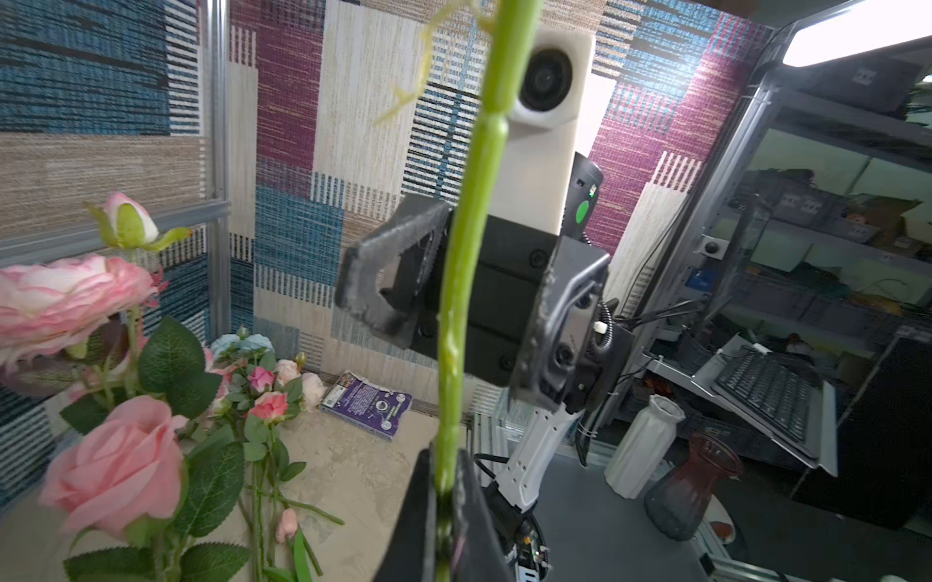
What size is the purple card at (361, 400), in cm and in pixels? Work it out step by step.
Physical size ≈ 18.7 cm
Edge pixels: (332, 387), (400, 417)
Size in pixels = √((400 − 332)² + (417 − 387)²) = 74 px
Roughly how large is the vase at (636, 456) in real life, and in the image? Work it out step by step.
Physical size ≈ 24.5 cm
Edge pixels: (614, 491), (672, 401)
Size in pixels = √((672 − 614)² + (491 − 401)²) = 107 px
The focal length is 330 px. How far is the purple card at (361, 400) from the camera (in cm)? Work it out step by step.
Depth = focal length × physical size ÷ size in pixels = 330 × 18.7 ÷ 74 = 83.4 cm
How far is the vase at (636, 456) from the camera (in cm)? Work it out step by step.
Depth = focal length × physical size ÷ size in pixels = 330 × 24.5 ÷ 107 = 75.6 cm
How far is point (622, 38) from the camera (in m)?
0.583
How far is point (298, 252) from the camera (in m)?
0.798
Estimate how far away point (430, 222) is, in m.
0.138
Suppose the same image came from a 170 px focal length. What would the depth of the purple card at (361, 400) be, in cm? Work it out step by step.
Depth = focal length × physical size ÷ size in pixels = 170 × 18.7 ÷ 74 = 43.0 cm
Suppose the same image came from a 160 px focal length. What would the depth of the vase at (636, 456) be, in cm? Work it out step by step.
Depth = focal length × physical size ÷ size in pixels = 160 × 24.5 ÷ 107 = 36.6 cm
